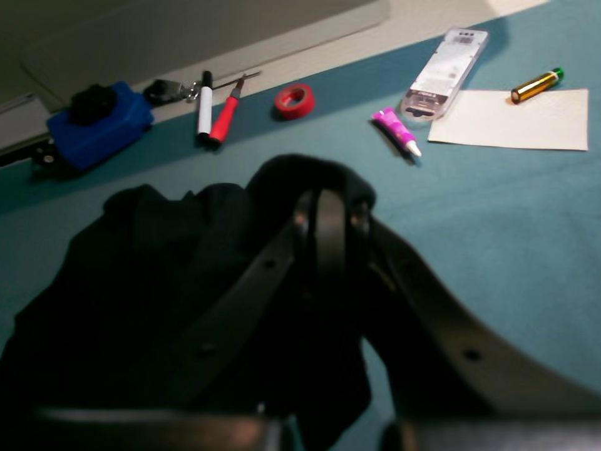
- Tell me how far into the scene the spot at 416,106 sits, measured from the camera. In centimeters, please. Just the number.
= 36.3
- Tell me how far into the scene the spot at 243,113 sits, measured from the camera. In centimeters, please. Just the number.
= 45.4
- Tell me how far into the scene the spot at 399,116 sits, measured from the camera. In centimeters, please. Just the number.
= 37.1
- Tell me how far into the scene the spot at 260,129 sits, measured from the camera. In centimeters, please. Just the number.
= 42.6
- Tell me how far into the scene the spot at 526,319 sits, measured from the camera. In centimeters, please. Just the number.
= 22.7
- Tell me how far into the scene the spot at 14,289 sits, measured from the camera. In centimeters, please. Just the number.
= 39.8
